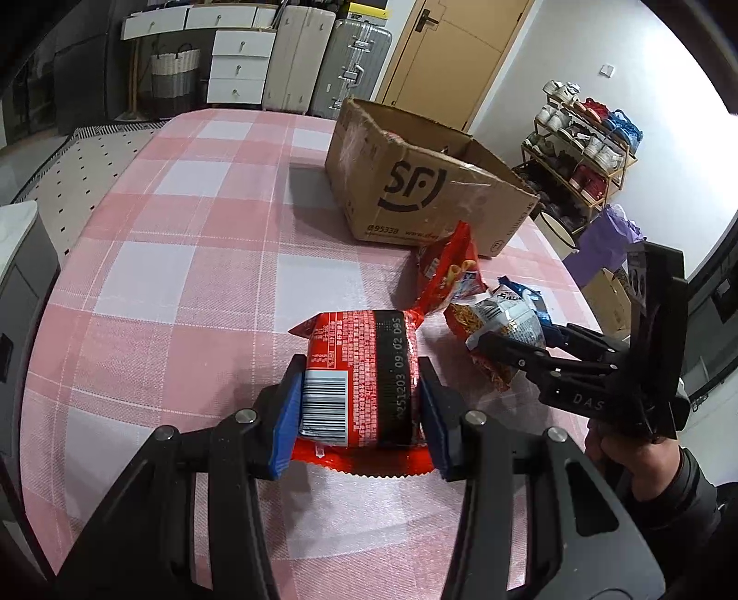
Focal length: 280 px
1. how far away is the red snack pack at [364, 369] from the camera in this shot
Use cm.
It's 11.8 cm away.
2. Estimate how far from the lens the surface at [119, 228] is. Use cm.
Approximately 21.4 cm.
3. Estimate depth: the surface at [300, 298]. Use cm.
The surface at [300, 298] sits about 23.6 cm away.
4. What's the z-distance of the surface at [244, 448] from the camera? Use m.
0.068 m or so.
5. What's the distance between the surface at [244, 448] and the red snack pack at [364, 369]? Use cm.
Around 6.2 cm.
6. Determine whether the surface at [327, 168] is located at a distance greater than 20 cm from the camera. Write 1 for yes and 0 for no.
1
